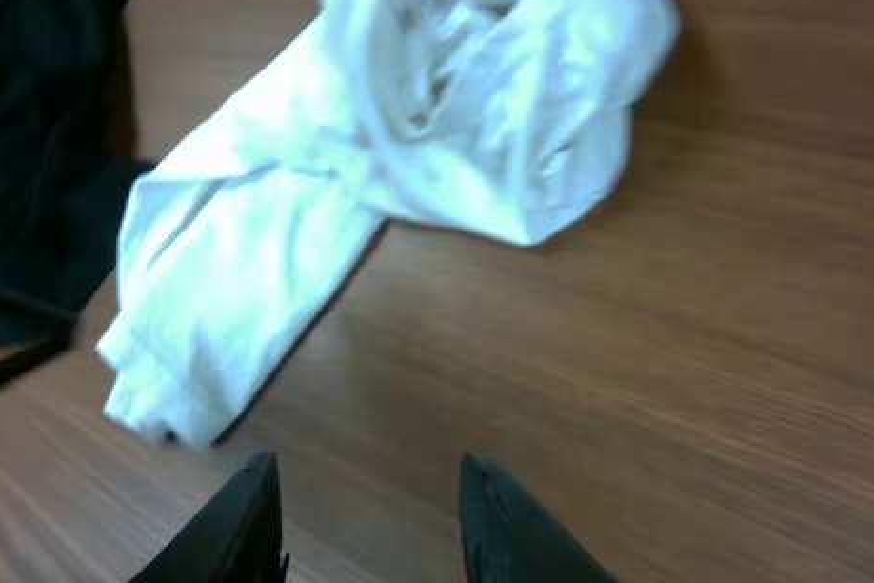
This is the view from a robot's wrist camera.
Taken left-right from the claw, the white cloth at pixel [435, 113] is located 0.024 m right.
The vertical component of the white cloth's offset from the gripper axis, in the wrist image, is 0.007 m up.
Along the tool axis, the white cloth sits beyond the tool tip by 0.237 m.
